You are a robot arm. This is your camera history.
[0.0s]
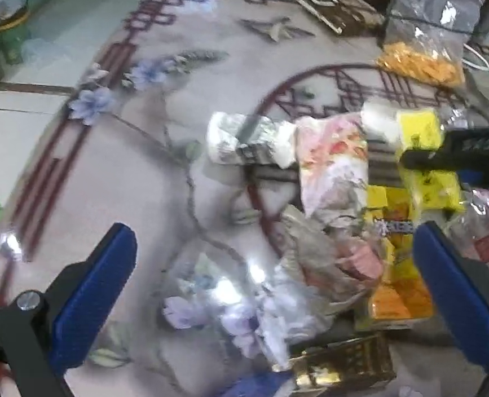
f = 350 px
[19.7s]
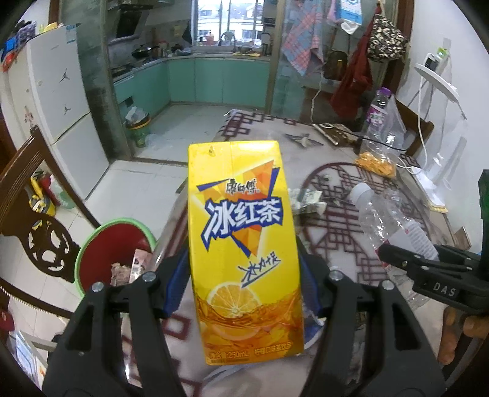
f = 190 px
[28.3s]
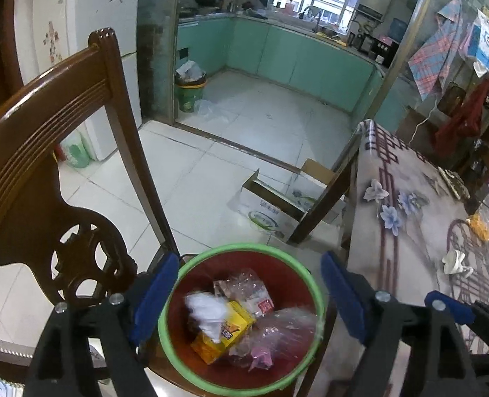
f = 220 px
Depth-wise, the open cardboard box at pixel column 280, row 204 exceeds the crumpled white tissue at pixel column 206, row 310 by 0.75m.
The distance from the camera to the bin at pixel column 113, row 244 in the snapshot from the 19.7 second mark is 0.42m.
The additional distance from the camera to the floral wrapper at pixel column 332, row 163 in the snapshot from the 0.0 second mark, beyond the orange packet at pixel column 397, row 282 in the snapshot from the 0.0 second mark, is 0.05m.
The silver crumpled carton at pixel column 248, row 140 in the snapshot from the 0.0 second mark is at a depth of 0.33m.
